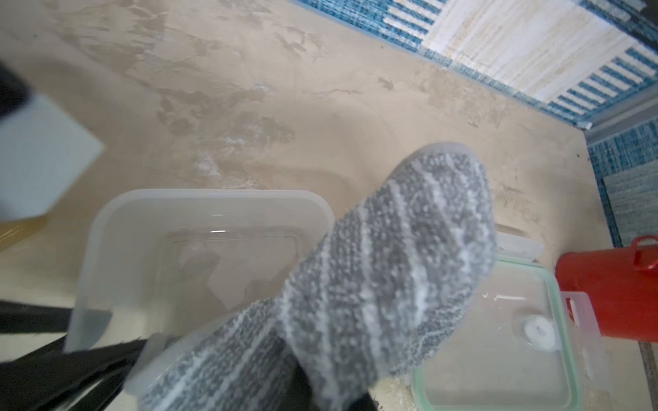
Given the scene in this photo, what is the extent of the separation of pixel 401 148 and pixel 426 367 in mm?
216

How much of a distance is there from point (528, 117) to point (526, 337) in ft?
1.05

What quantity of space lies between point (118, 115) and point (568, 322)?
0.50 metres

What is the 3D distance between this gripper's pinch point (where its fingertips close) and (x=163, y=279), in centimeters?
15.4

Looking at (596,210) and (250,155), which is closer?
(250,155)

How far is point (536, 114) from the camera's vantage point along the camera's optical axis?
38.8 centimetres

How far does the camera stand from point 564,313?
0.850 feet

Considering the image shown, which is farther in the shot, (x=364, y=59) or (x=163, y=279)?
(x=364, y=59)

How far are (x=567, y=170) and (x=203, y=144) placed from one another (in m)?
0.52

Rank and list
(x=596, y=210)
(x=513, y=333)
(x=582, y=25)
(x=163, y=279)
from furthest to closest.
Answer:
(x=596, y=210), (x=582, y=25), (x=513, y=333), (x=163, y=279)

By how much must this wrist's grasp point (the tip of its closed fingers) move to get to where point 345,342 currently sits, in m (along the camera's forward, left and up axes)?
(-0.036, -0.005, 0.017)

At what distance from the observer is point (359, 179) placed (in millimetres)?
254

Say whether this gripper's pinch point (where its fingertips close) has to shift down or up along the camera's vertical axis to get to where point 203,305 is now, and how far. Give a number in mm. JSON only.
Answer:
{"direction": "down", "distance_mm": 25}

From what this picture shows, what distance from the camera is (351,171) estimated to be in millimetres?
255

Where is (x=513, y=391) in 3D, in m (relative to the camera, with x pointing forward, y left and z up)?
(0.228, -0.186, -0.174)

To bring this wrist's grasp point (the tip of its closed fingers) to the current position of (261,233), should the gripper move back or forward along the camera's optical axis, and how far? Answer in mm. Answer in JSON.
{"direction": "forward", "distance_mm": 116}

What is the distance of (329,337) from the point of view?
6.1 cm

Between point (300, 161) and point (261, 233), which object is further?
point (300, 161)

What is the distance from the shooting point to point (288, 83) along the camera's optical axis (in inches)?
10.59

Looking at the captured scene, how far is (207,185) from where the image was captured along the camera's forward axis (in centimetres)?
21.1

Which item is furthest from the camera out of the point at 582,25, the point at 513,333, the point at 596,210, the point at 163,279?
the point at 596,210

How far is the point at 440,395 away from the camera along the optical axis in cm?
20.8

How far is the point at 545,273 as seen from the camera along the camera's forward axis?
276 millimetres

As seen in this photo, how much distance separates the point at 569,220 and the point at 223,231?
0.45m

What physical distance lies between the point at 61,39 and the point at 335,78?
0.27 meters

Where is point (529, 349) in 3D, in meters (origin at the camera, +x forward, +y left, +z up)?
(0.247, -0.219, -0.146)

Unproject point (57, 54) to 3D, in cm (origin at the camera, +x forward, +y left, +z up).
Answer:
(21.1, 24.5, 12.7)
